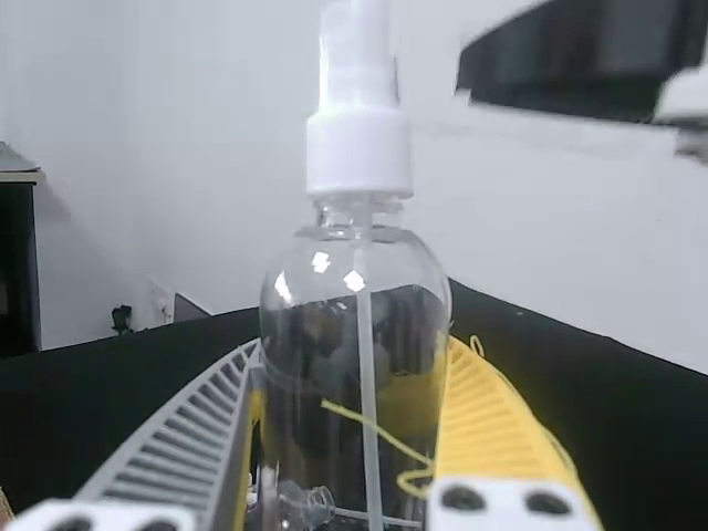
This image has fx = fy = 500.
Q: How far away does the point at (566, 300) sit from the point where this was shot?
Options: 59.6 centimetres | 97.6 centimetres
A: 59.6 centimetres
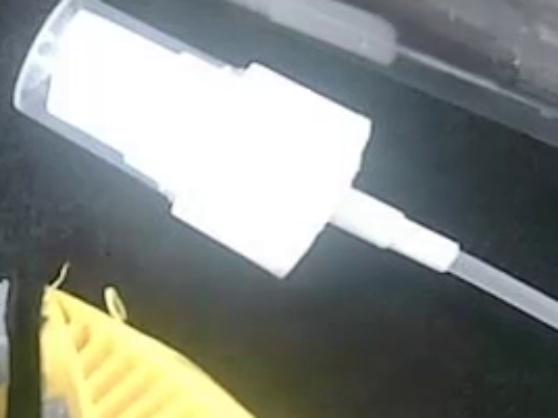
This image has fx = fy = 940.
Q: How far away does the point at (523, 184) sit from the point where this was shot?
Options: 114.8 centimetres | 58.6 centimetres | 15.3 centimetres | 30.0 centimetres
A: 15.3 centimetres
